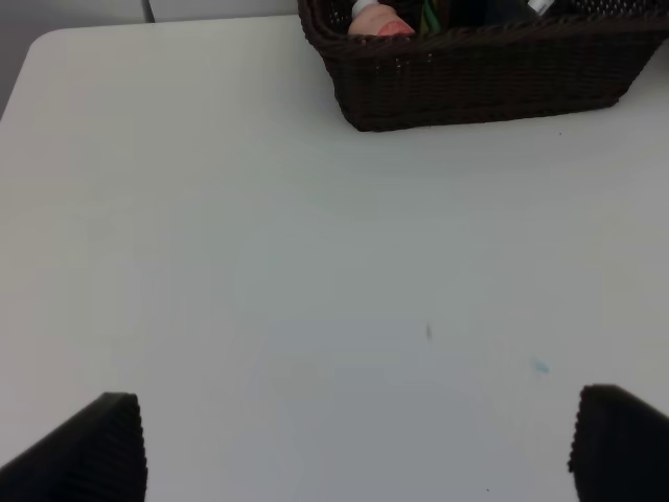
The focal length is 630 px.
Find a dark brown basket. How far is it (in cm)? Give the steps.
Pixel: (480, 74)
Edge pixels: (325, 65), (643, 65)
Span in pixels = 643 - 325 = 318 px
Physical span ≈ 23.6 cm
Distance from the camera = focal length * physical span / span in pixels = 630 * 23.6 / 318 = 46.8 cm
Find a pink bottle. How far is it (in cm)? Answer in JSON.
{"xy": [376, 18], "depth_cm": 49.1}
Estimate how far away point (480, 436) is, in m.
0.363
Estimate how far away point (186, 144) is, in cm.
51.4
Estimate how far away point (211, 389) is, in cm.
38.1
